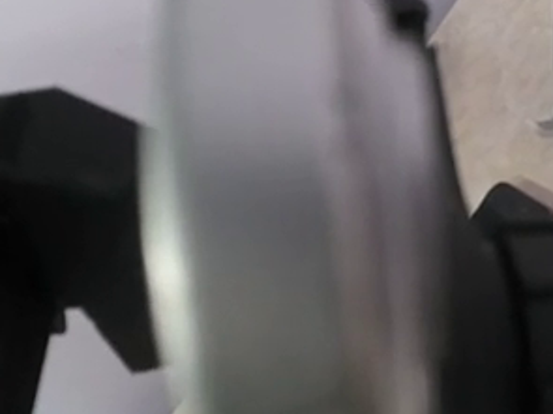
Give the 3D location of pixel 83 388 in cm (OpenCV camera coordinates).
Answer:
(-16.1, 15.2, 79.5)

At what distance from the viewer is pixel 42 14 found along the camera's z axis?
690 mm

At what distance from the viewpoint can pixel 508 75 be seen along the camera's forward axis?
575 millimetres

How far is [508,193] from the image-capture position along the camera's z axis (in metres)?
0.488

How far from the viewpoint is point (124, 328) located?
7.41 inches

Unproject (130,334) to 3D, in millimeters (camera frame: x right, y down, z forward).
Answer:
(-29, 25, 190)

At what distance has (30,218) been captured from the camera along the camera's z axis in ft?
0.524

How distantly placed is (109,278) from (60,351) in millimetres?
633

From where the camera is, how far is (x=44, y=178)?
0.152 metres

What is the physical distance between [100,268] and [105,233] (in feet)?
0.037

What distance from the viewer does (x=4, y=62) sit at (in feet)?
2.281

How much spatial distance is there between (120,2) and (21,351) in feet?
1.864

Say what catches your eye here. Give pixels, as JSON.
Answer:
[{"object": "phone", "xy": [291, 143]}]

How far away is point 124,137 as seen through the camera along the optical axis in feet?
0.518
